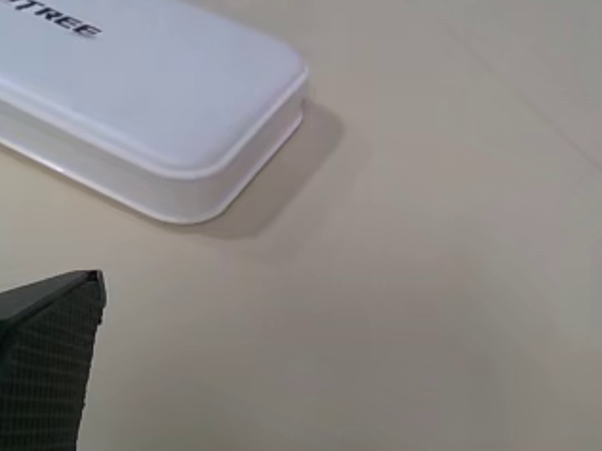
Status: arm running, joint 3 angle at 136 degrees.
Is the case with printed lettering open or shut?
The case appears to be shut.

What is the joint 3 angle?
The joint 3 angle is 136 degrees.

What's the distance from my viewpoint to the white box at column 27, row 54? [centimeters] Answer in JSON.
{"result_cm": 22.0}

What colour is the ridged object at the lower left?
Black or dark grey

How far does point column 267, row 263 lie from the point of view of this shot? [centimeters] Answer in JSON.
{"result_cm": 22.3}

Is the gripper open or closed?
Can't tell from this view

